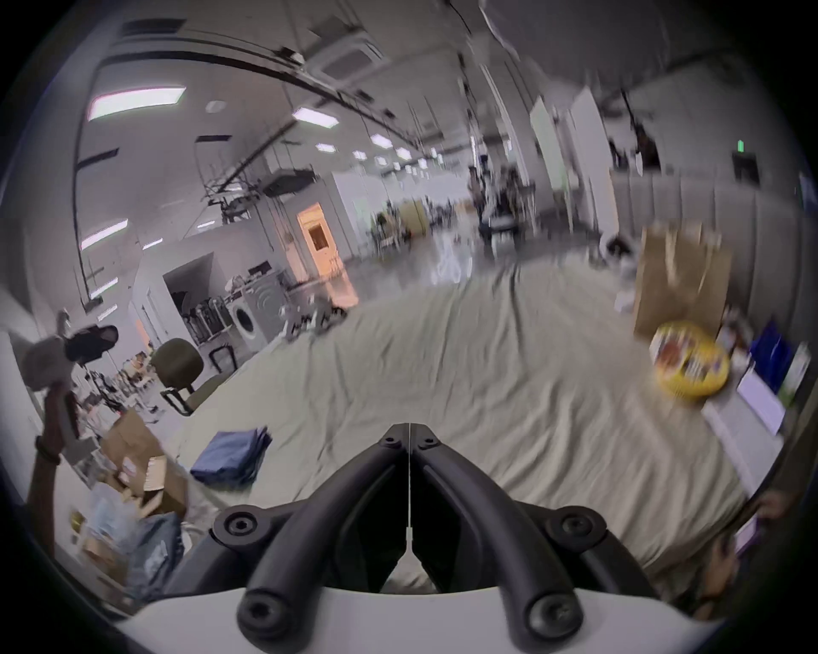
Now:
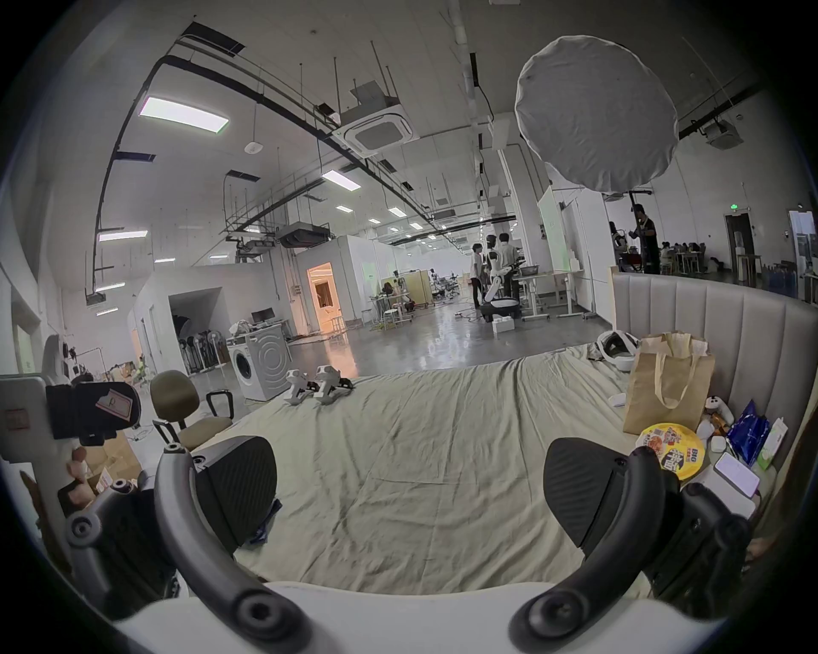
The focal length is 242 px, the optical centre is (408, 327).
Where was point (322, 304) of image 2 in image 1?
[318, 247]
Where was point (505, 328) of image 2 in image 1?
[505, 248]
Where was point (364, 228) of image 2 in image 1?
[350, 164]
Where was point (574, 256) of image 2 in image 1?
[572, 171]
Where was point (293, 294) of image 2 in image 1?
[286, 242]
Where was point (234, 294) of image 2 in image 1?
[227, 256]
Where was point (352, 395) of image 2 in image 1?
[345, 321]
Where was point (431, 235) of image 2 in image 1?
[421, 162]
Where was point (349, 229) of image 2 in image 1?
[333, 167]
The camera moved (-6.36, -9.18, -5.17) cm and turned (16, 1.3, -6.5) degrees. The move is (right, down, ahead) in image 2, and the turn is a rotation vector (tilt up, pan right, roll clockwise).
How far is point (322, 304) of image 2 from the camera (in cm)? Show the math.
In image 1: (318, 247)
Lens distortion: small
Without the rotation = (318, 247) rotated by (-16, -1.3, 6.5) degrees = (322, 307)
Disparity in y = 307 − 304 = 3 px, too small to triangulate
Depth ≈ 789.2 cm
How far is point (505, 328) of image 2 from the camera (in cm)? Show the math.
In image 1: (505, 248)
Lens distortion: small
Without the rotation = (505, 248) rotated by (-16, -1.3, 6.5) degrees = (499, 329)
Disparity in x = 499 − 505 = -6 px, too small to triangulate
Depth ≈ 348.2 cm
